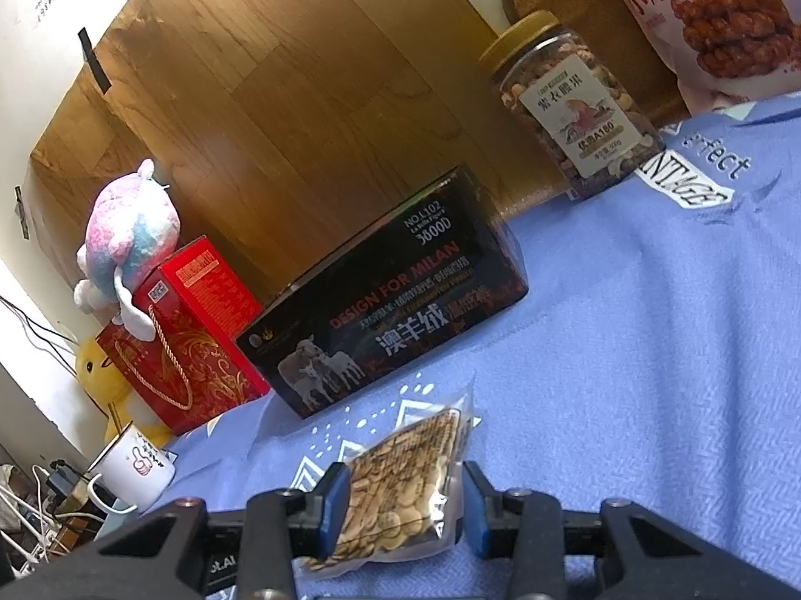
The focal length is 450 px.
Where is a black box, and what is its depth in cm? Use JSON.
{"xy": [430, 269], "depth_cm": 26.8}
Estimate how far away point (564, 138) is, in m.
0.312
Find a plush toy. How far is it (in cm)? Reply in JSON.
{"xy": [133, 226], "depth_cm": 42.9}
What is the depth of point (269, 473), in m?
0.303
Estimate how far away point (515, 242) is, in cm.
32.8
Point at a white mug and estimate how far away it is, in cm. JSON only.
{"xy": [133, 467], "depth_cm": 45.1}
